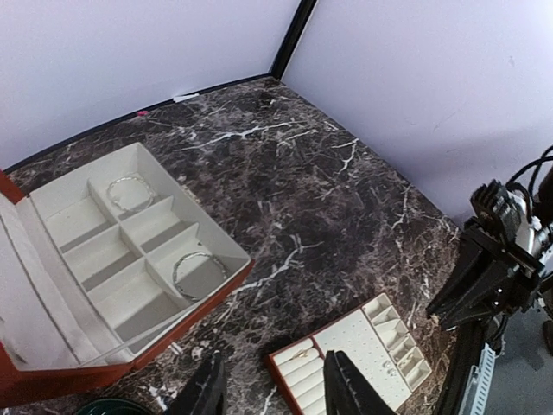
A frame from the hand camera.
Of the counter at (328, 199) and the box at (99, 254), the shallower in depth is the box.
Comparing point (283, 134) with point (95, 216), the nearer to the camera is point (95, 216).
The range from the camera to point (66, 325) is 0.187 meters.
